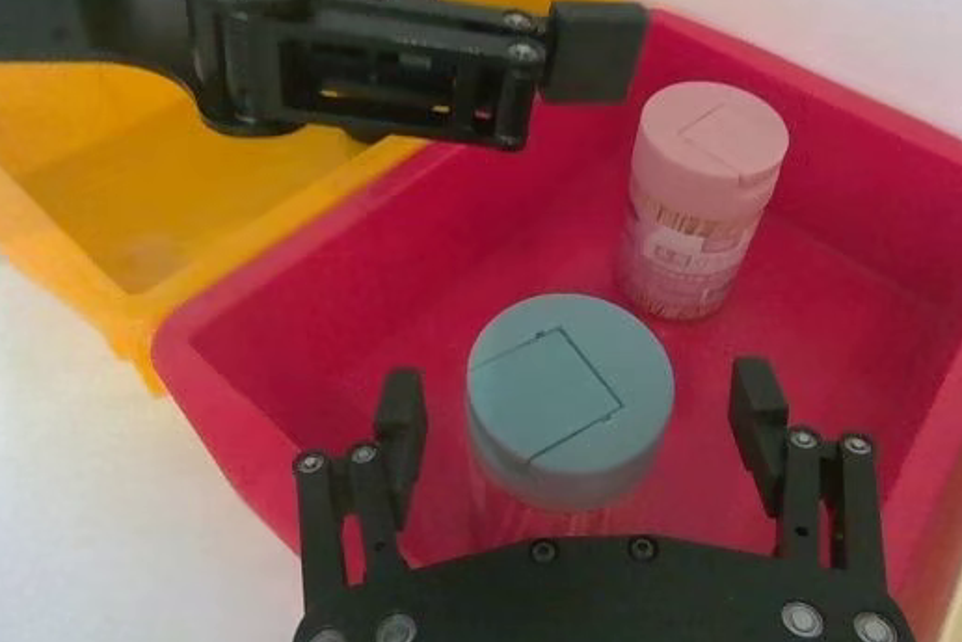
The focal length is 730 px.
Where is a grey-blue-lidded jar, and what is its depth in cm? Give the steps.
Pixel: (570, 399)
Edges: (470, 424), (672, 409)
Span in the image = √((672 - 470)² + (424 - 409)²) = 203 px
Physical span ≈ 4.7 cm
Depth = focal length × physical span / span in the image = 730 × 4.7 / 203 = 16.9 cm
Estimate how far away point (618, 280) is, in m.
0.294
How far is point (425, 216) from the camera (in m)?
0.251
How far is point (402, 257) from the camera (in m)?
0.251
